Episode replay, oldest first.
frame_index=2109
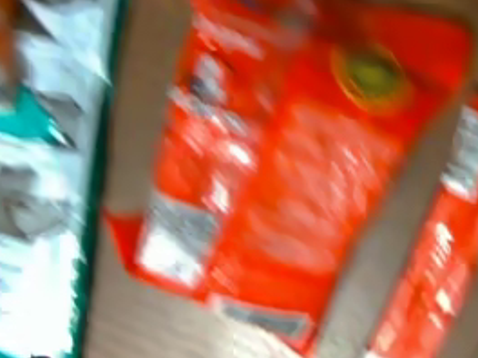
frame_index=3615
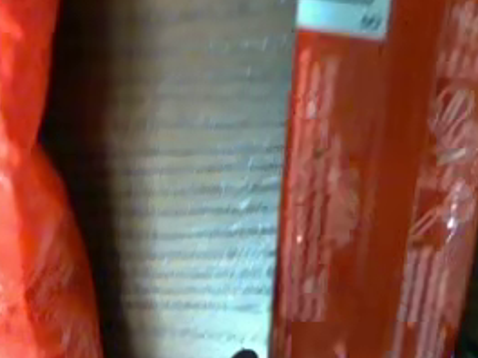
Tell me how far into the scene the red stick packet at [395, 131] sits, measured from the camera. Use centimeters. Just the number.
7.3
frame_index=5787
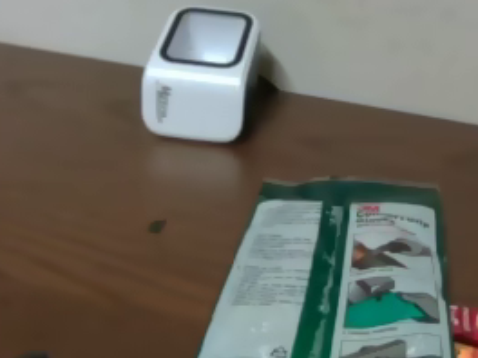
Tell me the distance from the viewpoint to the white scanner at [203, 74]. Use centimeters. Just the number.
51.0
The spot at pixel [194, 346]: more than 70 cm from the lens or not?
no
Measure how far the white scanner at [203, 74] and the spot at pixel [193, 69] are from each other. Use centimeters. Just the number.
1.1
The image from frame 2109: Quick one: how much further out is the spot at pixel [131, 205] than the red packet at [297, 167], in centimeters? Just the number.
7.0
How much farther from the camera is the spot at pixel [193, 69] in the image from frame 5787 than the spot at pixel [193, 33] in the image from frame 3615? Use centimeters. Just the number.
41.9
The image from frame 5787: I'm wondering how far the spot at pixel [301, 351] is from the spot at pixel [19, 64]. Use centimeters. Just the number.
51.6
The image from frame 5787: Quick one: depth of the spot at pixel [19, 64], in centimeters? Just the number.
68.5
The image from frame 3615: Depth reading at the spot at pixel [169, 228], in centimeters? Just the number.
10.7
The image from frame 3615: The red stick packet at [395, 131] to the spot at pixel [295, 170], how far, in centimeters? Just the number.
1.4
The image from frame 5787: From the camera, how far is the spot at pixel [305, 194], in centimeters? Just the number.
44.0
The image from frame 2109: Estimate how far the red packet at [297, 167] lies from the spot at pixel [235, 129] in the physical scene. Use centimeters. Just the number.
2.7
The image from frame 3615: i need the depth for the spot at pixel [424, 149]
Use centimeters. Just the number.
7.3
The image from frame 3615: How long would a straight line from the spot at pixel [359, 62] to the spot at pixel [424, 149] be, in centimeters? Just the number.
1.4
